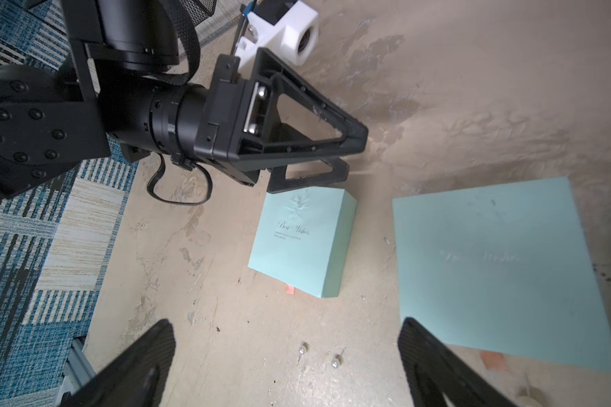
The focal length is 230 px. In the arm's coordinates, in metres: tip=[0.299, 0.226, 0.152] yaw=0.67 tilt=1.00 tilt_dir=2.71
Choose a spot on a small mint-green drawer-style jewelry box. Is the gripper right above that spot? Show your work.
Small mint-green drawer-style jewelry box: pixel (303, 246)
Spot straight below the gripper: (378, 321)
Offset right in the picture ~ -0.056 m
Offset up in the picture ~ 0.062 m
Picture right, in the arm's axes = (cos(yaw), sin(yaw)) = (cos(0.67), sin(0.67)) = (0.784, 0.621)
Picture up, in the arm's axes = (-sin(yaw), cos(yaw)) = (-0.621, 0.784)
Move = offset right * picture right + offset up * picture up = -0.056 * (0.784, 0.621) + 0.062 * (-0.621, 0.784) = (-0.082, 0.014) m
Goal = tip + move = (0.299, 0.226) + (-0.082, 0.014) = (0.217, 0.240) m
Length of the move = sqrt((-0.082)**2 + 0.014**2) = 0.083 m
Lined up (within 0.02 m)? 0.083 >= 0.02, so no
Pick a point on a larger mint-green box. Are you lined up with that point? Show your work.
Larger mint-green box: pixel (500, 263)
Spot straight below the gripper: (378, 321)
Offset right in the picture ~ 0.086 m
Offset up in the picture ~ 0.034 m
Picture right, in the arm's axes = (cos(yaw), sin(yaw)) = (cos(0.67), sin(0.67)) = (0.784, 0.621)
Picture up, in the arm's axes = (-sin(yaw), cos(yaw)) = (-0.621, 0.784)
Move = offset right * picture right + offset up * picture up = 0.086 * (0.784, 0.621) + 0.034 * (-0.621, 0.784) = (0.046, 0.080) m
Goal = tip + move = (0.299, 0.226) + (0.046, 0.080) = (0.345, 0.306) m
Length of the move = sqrt(0.046**2 + 0.080**2) = 0.092 m
Lined up (within 0.02 m)? 0.092 >= 0.02, so no
